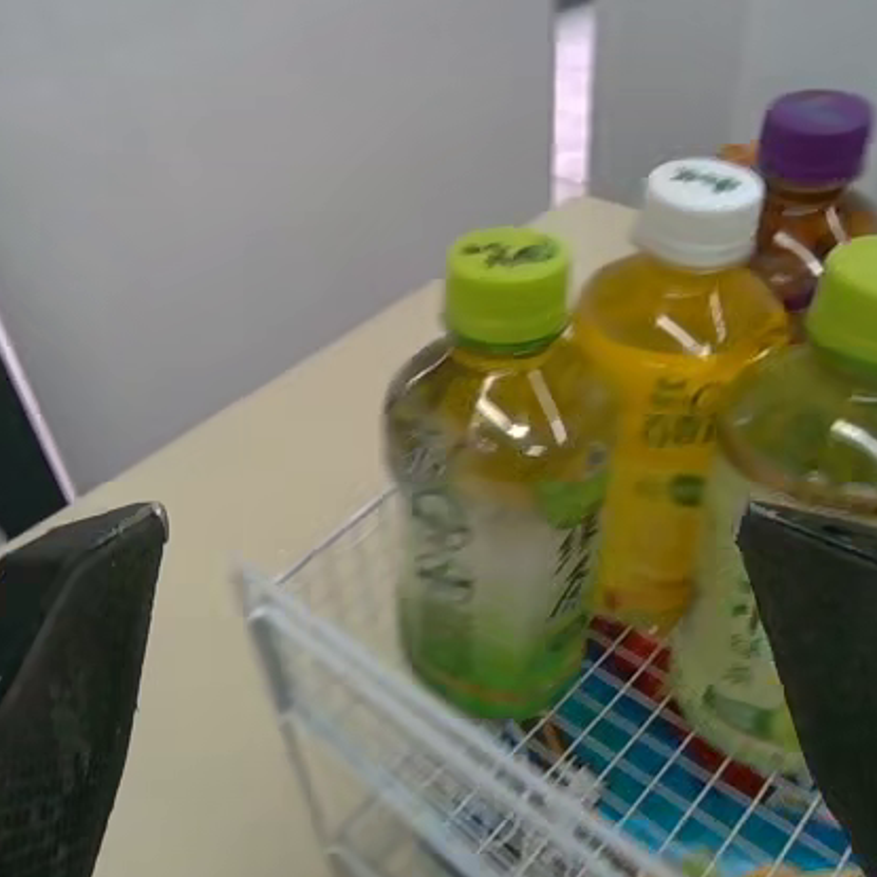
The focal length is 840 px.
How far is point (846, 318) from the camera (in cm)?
17.0
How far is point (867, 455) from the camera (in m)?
0.180
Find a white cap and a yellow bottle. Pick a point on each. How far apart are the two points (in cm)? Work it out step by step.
White cap: pixel (700, 210), depth ≈ 20.8 cm
Yellow bottle: pixel (677, 315), depth ≈ 22.6 cm
Gap in the image plane ≈ 2.4 cm
Depth gap = 22.6 − 20.8 = 1.8 cm
Straight-line distance = √(gap in the image plane² + depth gap²) = √(2.4² + 1.8²) = 3.0 cm
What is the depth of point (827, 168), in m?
0.241
